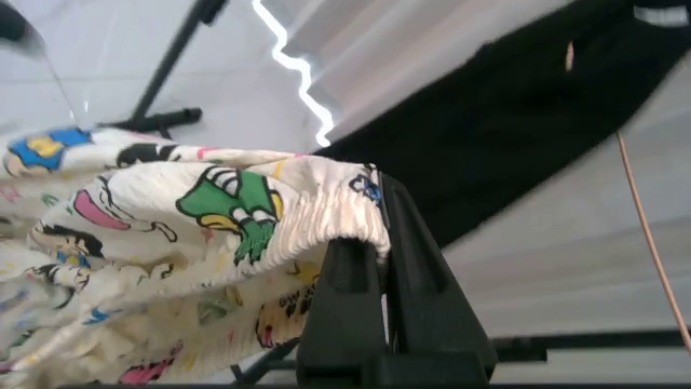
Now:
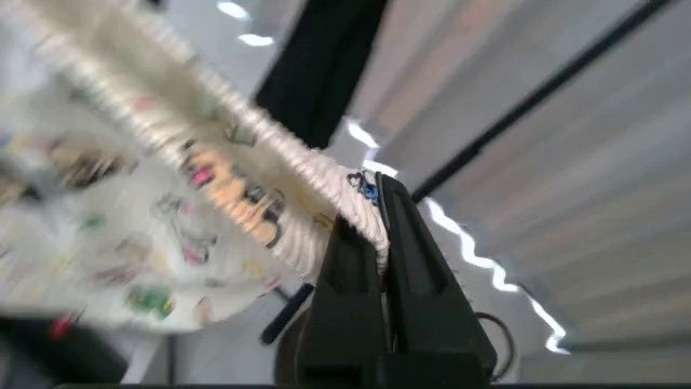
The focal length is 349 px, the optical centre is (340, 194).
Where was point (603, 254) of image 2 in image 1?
out of view
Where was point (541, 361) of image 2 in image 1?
out of view
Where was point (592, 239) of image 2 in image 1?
out of view
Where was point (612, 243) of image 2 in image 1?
out of view
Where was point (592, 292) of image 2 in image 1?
out of view
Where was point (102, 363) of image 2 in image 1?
out of view
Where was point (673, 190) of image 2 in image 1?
out of view
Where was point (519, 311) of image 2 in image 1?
out of view
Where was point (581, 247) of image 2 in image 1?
out of view
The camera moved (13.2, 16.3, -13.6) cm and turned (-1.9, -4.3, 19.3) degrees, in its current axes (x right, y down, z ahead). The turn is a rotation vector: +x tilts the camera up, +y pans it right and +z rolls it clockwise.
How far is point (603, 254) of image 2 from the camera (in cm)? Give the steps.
Same point in image 1: out of view, so can't triangulate
Estimated depth ≈ 123.6 cm
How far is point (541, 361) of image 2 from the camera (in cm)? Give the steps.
Same point in image 1: out of view, so can't triangulate
Estimated depth ≈ 139.1 cm
